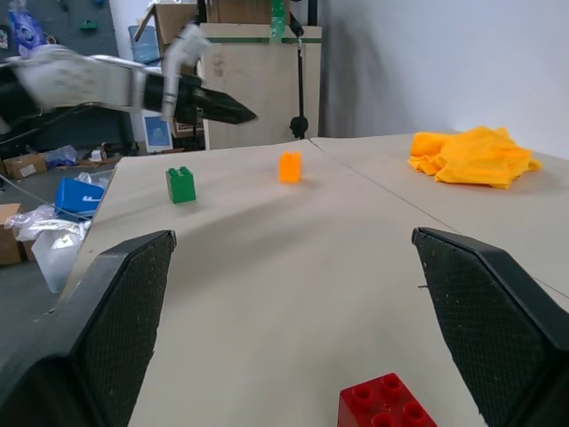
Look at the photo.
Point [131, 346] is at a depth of 71 mm.
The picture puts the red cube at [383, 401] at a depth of 158 mm.
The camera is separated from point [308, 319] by 262 mm.
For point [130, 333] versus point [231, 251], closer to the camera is point [130, 333].
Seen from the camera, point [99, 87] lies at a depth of 392 mm.
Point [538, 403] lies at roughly 60 mm from the camera.
